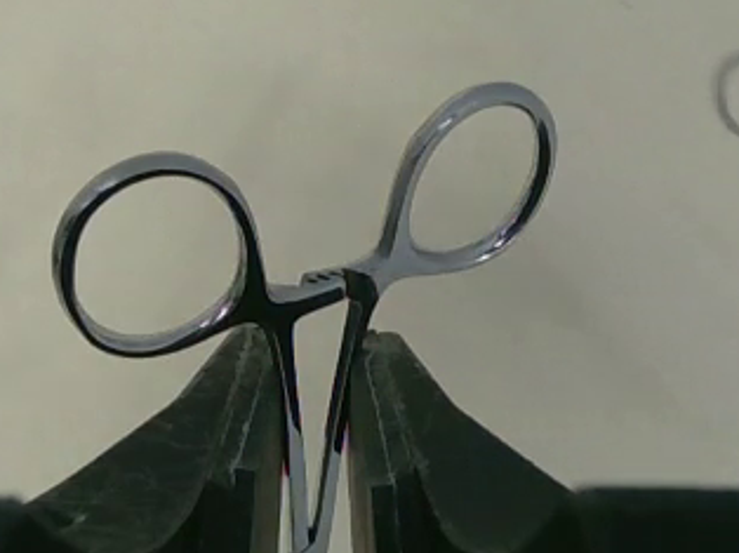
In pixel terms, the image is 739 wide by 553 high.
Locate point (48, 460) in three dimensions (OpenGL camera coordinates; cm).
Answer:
(-10.1, -5.7, -28.9)

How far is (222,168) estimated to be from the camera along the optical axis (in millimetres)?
284

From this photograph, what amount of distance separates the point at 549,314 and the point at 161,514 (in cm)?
25.5

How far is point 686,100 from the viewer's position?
0.313 meters

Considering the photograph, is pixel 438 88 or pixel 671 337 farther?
pixel 671 337

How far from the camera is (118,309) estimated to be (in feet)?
0.936

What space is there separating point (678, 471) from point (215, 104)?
207mm

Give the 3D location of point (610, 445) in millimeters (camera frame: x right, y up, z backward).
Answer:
(84, -58, -331)

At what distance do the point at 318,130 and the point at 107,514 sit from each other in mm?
225

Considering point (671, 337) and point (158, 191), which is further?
point (671, 337)

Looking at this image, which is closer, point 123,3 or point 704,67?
point 123,3

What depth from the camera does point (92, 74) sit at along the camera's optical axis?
0.271 metres

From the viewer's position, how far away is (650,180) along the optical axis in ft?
1.036

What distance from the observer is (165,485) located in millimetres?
82

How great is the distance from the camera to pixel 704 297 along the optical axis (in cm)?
32.8

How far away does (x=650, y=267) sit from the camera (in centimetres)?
32.2

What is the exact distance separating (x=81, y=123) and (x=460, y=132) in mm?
119

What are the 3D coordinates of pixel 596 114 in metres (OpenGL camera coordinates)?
(0.075, 0.054, -0.307)

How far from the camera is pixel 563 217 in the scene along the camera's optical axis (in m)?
0.312

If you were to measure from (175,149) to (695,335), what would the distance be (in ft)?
0.621
